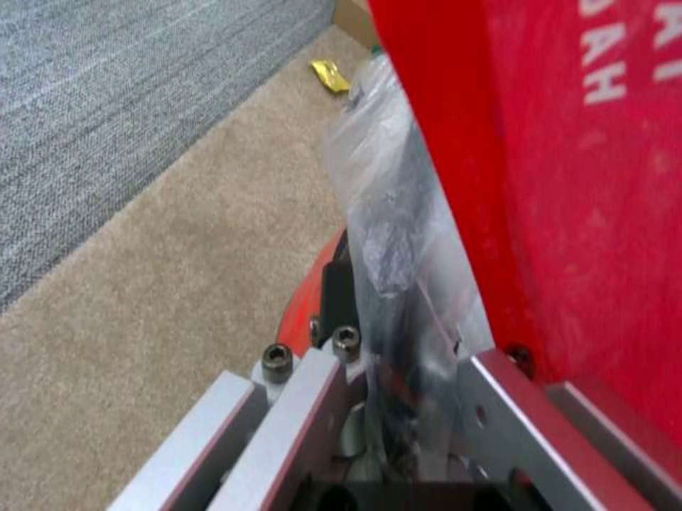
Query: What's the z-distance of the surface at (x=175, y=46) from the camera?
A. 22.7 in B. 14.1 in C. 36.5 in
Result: A
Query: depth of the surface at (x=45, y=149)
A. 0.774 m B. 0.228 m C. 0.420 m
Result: C
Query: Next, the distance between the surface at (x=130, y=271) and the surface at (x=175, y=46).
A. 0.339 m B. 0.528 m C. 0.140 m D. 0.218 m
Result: A
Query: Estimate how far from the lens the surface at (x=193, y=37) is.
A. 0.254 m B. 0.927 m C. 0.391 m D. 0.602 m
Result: D
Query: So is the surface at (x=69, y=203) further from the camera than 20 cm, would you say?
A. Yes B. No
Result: A
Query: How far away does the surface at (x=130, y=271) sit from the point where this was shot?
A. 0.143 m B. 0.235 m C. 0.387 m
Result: C
